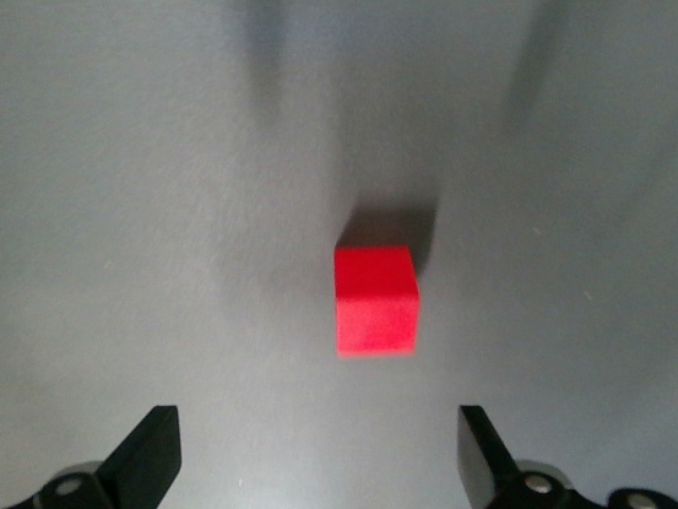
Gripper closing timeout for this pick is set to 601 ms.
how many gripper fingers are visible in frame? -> two
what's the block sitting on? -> a plain grey surface
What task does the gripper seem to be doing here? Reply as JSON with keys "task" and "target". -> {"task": "approaching to pick up", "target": "red cube"}
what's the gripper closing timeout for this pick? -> 601 ms
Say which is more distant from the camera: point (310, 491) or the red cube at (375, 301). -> point (310, 491)
